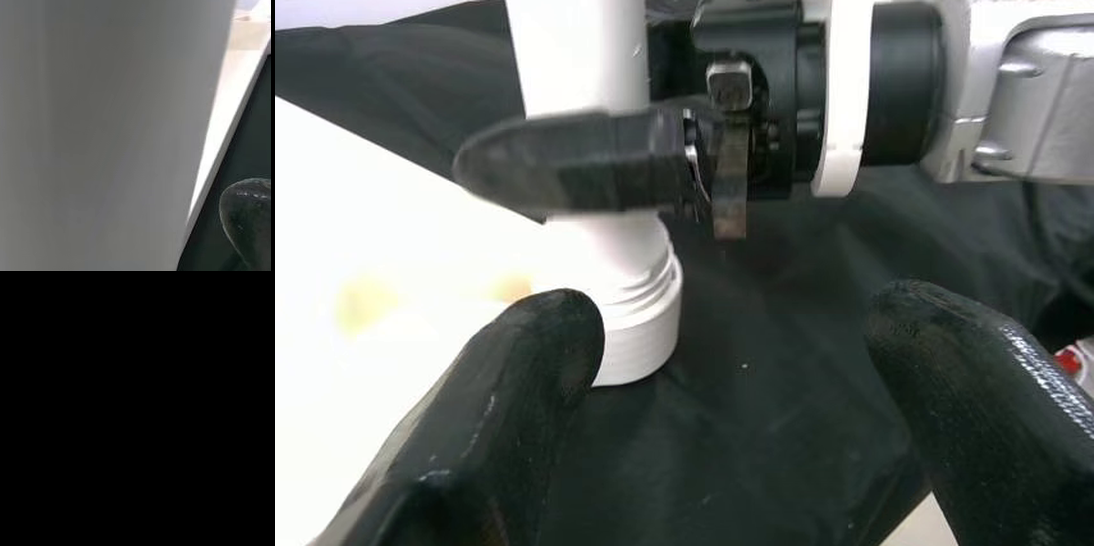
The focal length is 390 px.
The camera depth at pixel x=7, y=37 is 4.5 cm.
Of pixel x=266, y=238 and pixel x=7, y=53, the camera is farther from pixel x=266, y=238.
Pixel x=109, y=34 sits 4.5 cm from the camera.
The range from the camera to pixel x=67, y=75 is 4.7 cm.
Along the camera's viewing axis, pixel x=76, y=254 is 5.3 cm out.
